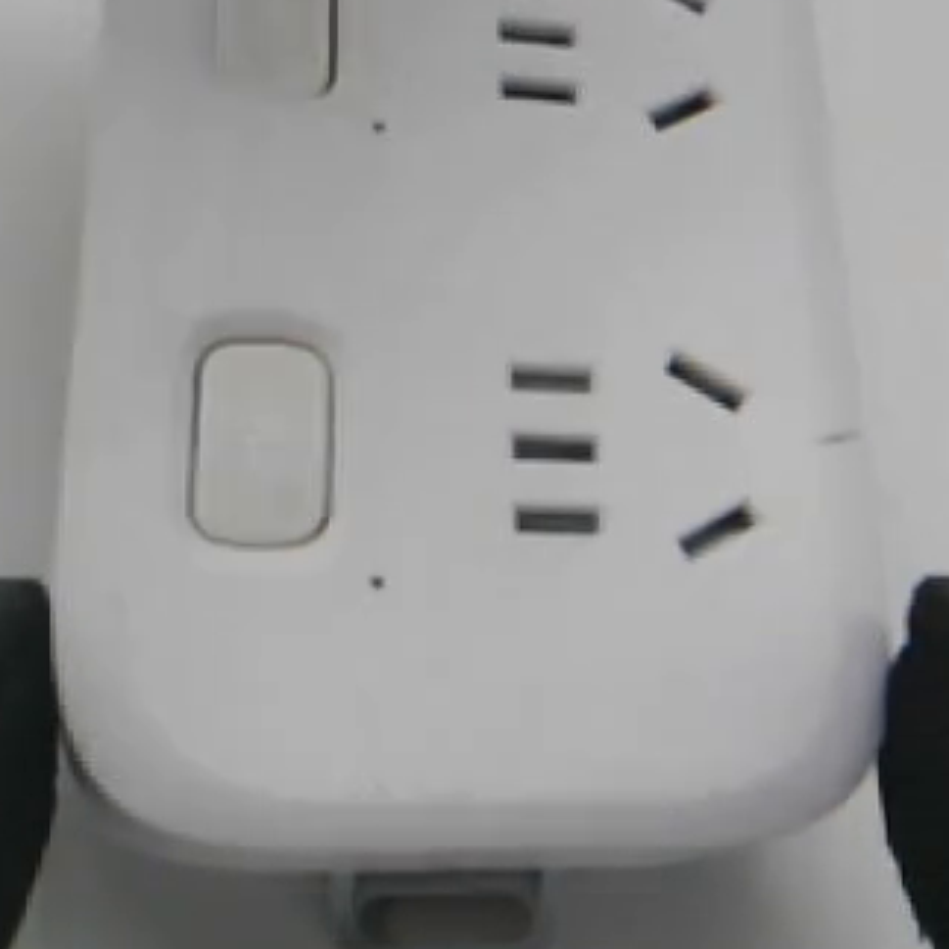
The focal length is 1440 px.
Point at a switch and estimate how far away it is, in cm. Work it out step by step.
Pixel: (260, 439)
Endpoints: (261, 342), (261, 547)
Span in the image = 547 - 342 = 205 px
Real span ≈ 1.6 cm
Distance from the camera = focal length × real span / span in the image = 1440 × 1.6 / 205 = 11.2 cm
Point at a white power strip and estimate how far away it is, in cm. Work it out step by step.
Pixel: (462, 556)
Endpoints: (83, 293), (841, 293)
Span in the image = 841 - 83 = 758 px
Real span ≈ 6.1 cm
Distance from the camera = focal length × real span / span in the image = 1440 × 6.1 / 758 = 11.6 cm
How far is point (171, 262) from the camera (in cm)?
11.2
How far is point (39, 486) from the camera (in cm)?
14.2
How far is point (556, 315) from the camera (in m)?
0.114
